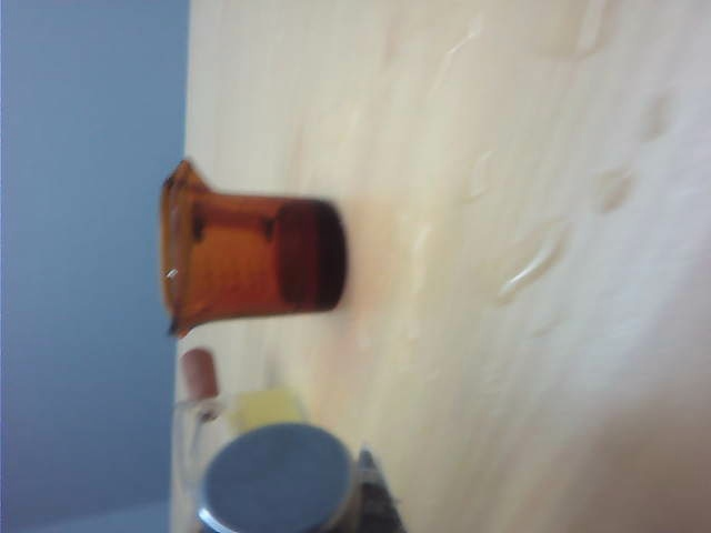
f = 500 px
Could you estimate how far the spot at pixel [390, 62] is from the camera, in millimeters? roughly 161 mm
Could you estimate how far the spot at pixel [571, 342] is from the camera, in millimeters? roughly 101 mm
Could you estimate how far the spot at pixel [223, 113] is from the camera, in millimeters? roughly 392 mm
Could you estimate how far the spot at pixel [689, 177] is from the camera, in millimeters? roughly 80 mm
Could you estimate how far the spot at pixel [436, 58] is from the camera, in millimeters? roughly 139 mm
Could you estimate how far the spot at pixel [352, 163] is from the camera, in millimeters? roughly 189 mm
